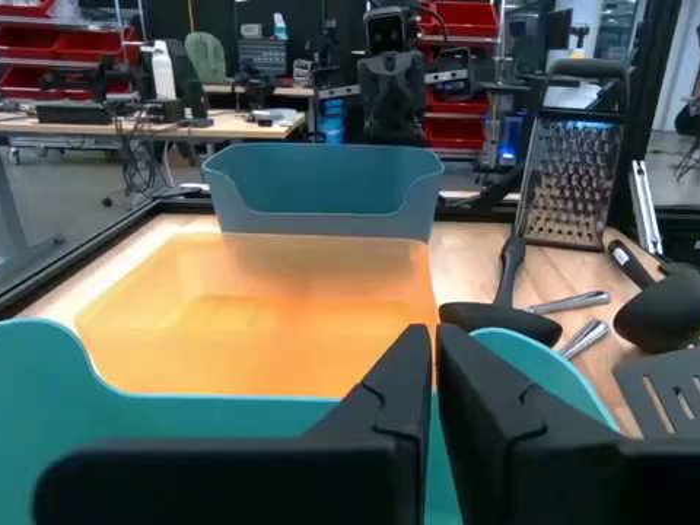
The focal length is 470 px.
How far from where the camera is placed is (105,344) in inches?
13.40

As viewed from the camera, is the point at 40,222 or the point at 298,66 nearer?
the point at 40,222

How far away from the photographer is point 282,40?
4.423 m

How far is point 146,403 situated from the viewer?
0.250m

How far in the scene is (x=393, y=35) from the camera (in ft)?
1.787

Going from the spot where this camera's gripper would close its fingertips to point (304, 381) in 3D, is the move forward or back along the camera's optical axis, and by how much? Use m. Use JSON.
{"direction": "forward", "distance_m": 0.246}

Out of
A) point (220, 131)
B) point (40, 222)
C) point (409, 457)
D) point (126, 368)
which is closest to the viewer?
point (409, 457)

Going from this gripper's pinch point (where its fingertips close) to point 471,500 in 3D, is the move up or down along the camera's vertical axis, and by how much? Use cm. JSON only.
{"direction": "down", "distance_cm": 1.9}

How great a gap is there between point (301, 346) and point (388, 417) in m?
0.284

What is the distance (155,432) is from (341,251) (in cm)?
28.1

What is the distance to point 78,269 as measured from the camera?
579mm

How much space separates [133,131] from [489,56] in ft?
10.107

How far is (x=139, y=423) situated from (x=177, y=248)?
279 millimetres

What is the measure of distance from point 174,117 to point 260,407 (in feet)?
7.839

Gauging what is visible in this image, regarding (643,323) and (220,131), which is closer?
(643,323)

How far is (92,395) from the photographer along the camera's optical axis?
9.66 inches

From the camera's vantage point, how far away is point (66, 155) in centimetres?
524.0

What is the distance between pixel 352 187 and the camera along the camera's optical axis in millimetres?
679

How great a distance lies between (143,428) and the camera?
0.251 m

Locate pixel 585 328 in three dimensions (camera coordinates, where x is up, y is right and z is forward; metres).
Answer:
(-0.065, 0.232, 0.445)

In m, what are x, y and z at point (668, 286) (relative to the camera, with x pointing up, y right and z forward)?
(-0.020, 0.266, 0.370)

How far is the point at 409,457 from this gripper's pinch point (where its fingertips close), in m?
0.057

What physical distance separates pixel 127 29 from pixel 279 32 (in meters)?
1.356

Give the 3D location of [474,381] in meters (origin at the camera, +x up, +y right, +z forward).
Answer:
(-0.019, 0.020, 0.073)

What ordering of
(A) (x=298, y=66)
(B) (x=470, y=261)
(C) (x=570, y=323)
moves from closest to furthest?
(C) (x=570, y=323)
(B) (x=470, y=261)
(A) (x=298, y=66)

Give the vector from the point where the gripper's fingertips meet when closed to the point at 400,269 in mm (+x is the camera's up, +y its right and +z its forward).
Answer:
(13, 34, 387)

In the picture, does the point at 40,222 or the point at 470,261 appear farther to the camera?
the point at 40,222
